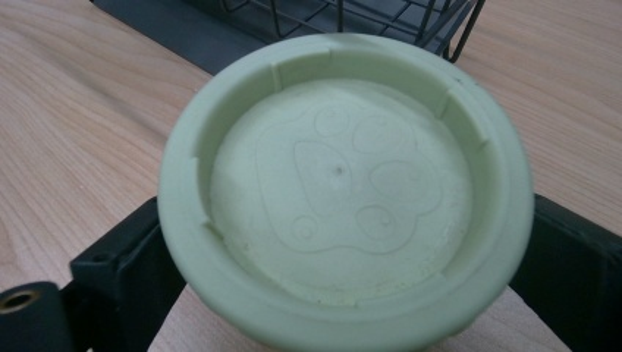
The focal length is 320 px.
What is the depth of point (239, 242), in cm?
6.5
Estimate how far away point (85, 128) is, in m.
0.167
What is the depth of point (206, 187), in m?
0.068
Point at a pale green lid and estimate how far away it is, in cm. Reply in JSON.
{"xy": [346, 194], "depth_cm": 7.0}
